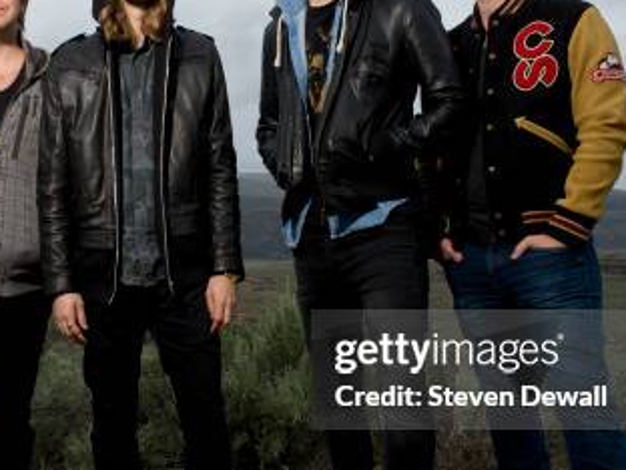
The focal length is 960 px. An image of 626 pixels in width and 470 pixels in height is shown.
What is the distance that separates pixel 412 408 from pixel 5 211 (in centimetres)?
168

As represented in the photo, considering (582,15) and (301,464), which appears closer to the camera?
(582,15)

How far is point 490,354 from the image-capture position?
12.4 ft

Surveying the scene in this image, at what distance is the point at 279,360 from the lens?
7.74m

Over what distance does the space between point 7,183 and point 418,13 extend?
5.46ft

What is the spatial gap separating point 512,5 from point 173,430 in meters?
4.64

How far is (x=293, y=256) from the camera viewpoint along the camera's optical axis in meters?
3.68

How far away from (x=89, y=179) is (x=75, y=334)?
57 centimetres

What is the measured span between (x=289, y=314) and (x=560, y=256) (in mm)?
4478

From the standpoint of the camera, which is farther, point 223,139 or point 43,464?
point 43,464

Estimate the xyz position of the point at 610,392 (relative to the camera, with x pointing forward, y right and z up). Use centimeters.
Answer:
(353, 104, -55)

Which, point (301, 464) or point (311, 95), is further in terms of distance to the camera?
point (301, 464)

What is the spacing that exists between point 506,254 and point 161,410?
447cm

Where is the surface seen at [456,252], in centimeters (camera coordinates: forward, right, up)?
(373, 54, -6)

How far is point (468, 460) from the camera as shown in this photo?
26.4 feet

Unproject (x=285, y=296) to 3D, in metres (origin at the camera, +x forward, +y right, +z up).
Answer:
(7.97, -0.23, -0.50)

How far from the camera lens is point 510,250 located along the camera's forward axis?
3.59 m

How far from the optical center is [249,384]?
717 centimetres

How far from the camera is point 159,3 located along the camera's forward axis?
11.7 feet

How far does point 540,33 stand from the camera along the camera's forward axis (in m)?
3.62

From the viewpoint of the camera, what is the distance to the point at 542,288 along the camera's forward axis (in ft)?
11.5
